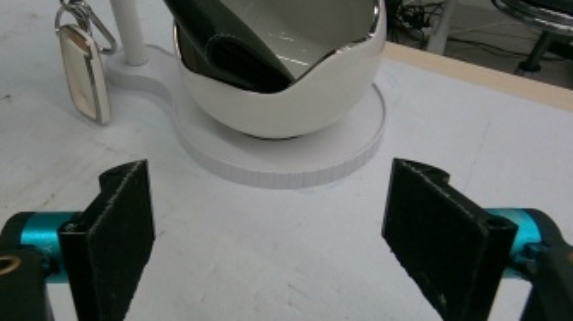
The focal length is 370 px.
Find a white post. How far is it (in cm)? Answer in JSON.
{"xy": [127, 28], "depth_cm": 31.3}
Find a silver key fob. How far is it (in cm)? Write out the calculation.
Pixel: (81, 64)
Endpoints: (75, 26), (93, 118)
Apparent span = sqrt((93 - 75)^2 + (118 - 26)^2) = 94 px
Real span: about 6.7 cm
Distance from the camera = focal length * real span / apparent span = 370 * 6.7 / 94 = 26.4 cm
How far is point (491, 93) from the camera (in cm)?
32.0
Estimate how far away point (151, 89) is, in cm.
32.8
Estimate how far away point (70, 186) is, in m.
0.26
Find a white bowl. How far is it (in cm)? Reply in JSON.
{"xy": [324, 36], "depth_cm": 28.3}
